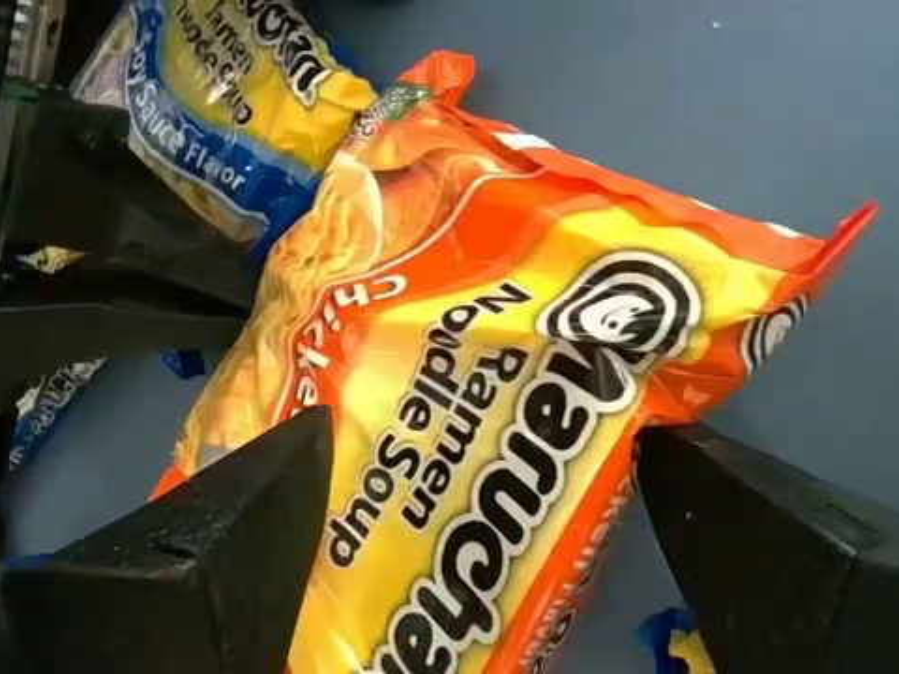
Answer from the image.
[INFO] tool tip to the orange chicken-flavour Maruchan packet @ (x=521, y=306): 1 inch.
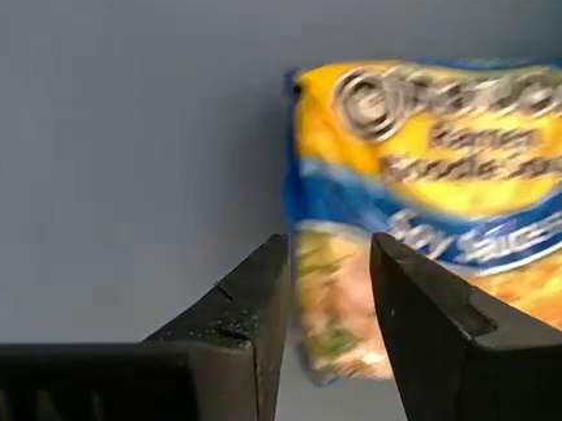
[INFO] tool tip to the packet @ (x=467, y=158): 2 inches.
